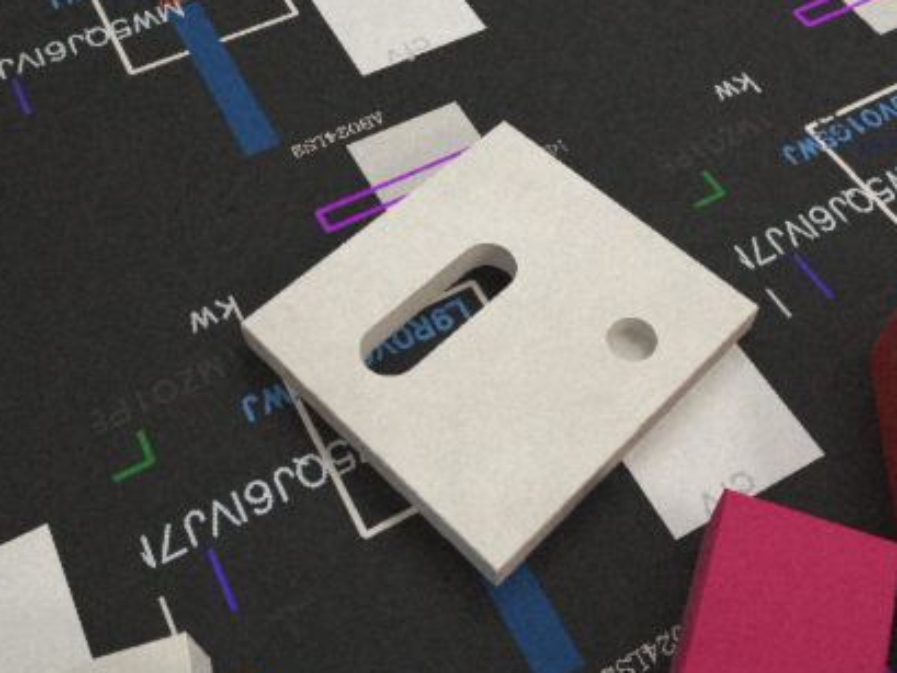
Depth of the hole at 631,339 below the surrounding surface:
6 mm
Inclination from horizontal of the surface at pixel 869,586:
0 deg
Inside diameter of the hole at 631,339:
14 mm
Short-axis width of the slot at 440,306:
18 mm
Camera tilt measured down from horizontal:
60 deg
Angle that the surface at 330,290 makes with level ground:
0 deg
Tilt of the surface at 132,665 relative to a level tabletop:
0 deg
